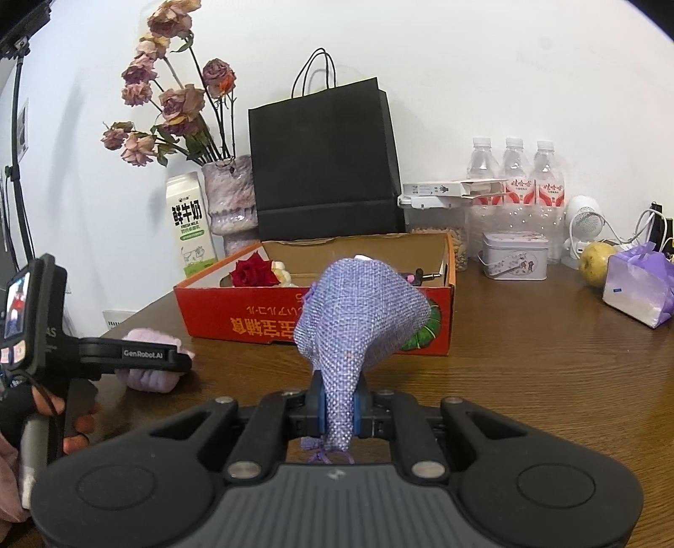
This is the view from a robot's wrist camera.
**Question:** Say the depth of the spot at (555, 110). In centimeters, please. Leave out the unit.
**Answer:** 39.4

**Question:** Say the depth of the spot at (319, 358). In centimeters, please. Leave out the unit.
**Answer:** 13.3

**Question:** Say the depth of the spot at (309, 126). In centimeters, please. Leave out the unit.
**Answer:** 46.2

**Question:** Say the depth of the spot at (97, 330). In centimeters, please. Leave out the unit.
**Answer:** 117.2

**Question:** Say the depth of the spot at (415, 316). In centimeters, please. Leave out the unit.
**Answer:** 15.6

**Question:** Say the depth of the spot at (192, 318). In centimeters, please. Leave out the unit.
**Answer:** 36.9

